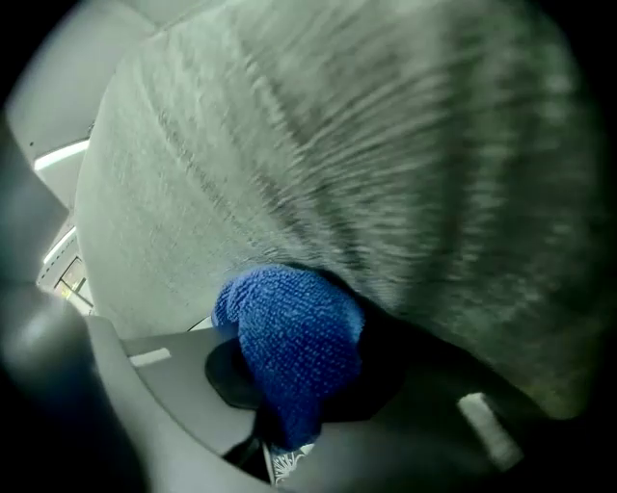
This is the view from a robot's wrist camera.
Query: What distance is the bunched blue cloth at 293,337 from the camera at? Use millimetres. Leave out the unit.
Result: 60
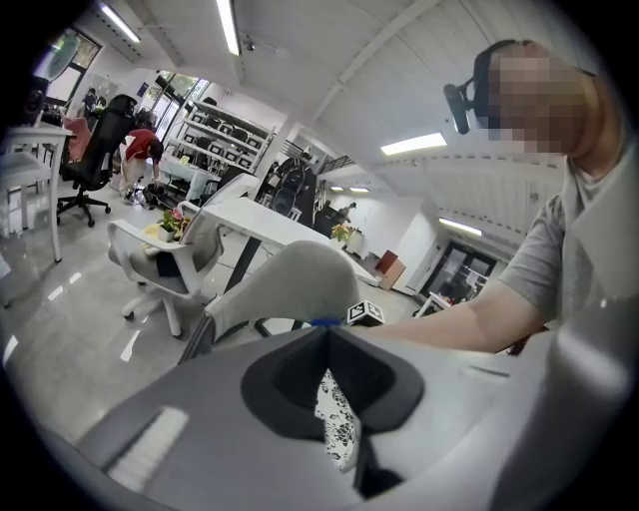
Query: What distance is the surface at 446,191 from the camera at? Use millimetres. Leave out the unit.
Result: 2673
